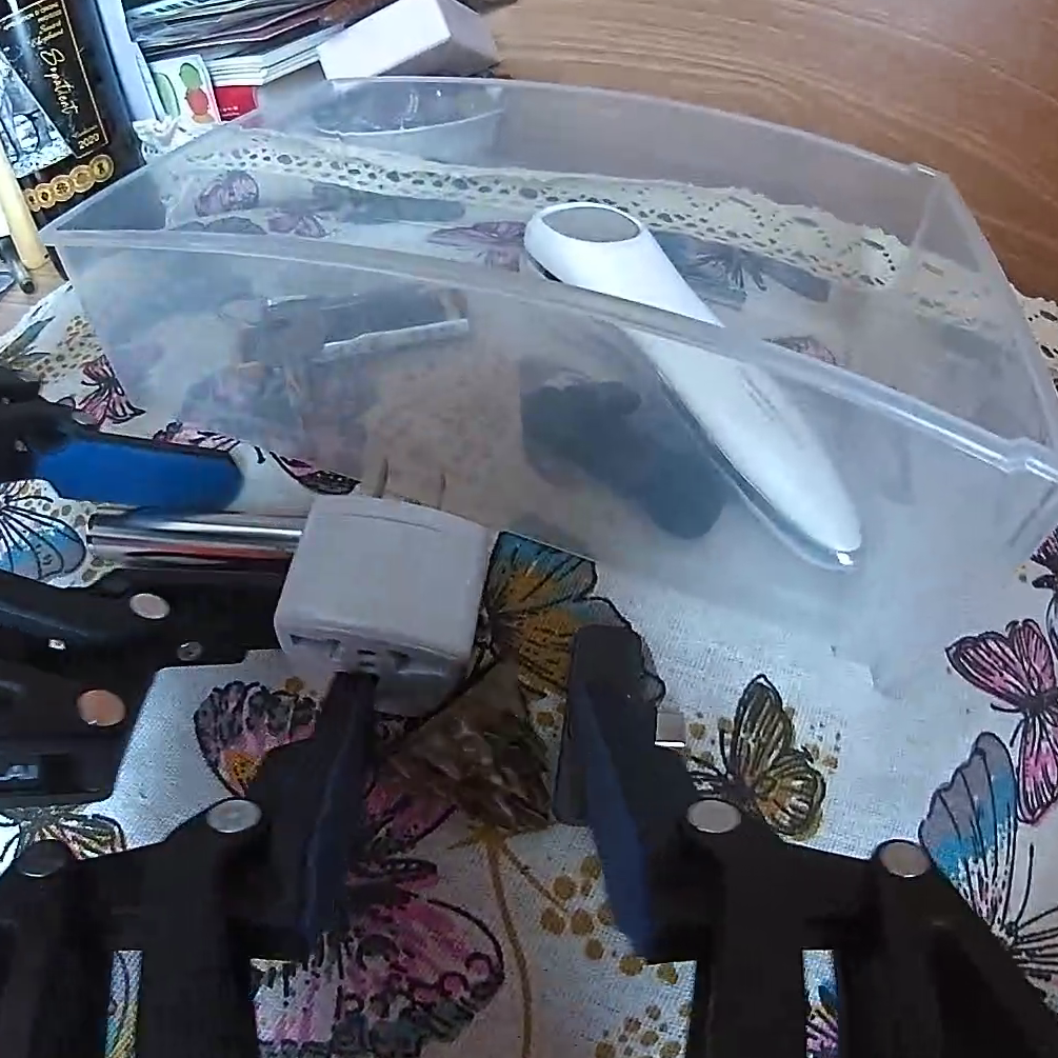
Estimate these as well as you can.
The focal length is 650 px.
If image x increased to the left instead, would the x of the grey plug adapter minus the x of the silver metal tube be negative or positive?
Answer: negative
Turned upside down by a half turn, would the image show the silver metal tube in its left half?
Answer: no
